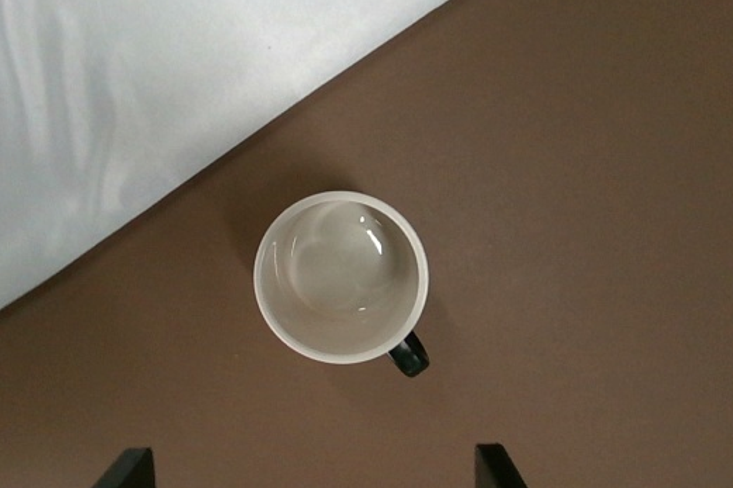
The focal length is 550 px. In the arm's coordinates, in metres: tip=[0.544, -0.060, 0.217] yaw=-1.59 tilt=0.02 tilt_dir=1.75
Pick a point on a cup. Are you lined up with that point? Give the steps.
Cup: pixel (341, 260)
Where the gripper would land: (341, 302)
Error right in the image: about 0.000 m
Error up in the image: about 0.029 m
Image right, in the arm's axes = (cos(yaw), sin(yaw)) = (cos(-1.59), sin(-1.59)) = (-0.019, -1.000)
Image up, in the arm's axes = (-sin(yaw), cos(yaw)) = (1.000, -0.019)
Move = error right * image right + error up * image up = 0.000 * (-0.019, -1.000) + 0.029 * (1.000, -0.019) = (0.029, -0.001) m
Goal = tip + move = (0.544, -0.060) + (0.029, -0.001) = (0.573, -0.061) m
Length of the move = sqrt(0.029^2 + (-0.001)^2) = 0.029 m
Lined up (within 0.02 m)? 0.029 >= 0.02, so no
